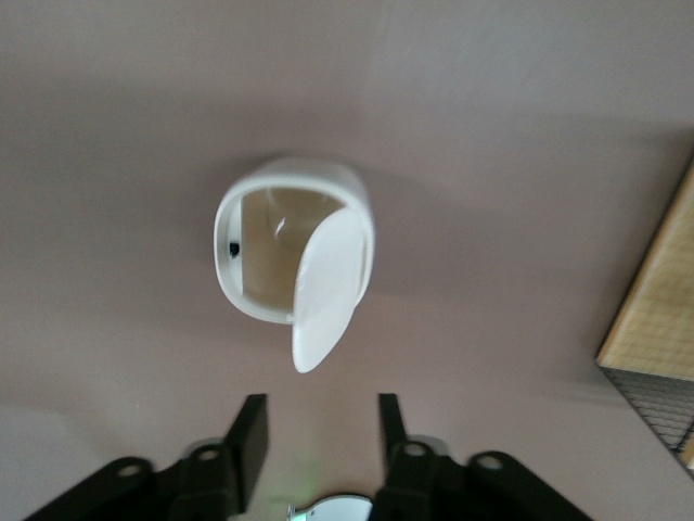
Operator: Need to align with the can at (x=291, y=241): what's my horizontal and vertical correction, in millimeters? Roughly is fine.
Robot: Left: 59 mm, then up: 35 mm
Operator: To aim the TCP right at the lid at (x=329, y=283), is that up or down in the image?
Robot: Up
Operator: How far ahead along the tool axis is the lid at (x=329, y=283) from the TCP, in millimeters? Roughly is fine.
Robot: ~156 mm
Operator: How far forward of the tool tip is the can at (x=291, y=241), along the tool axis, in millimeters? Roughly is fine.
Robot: ~316 mm
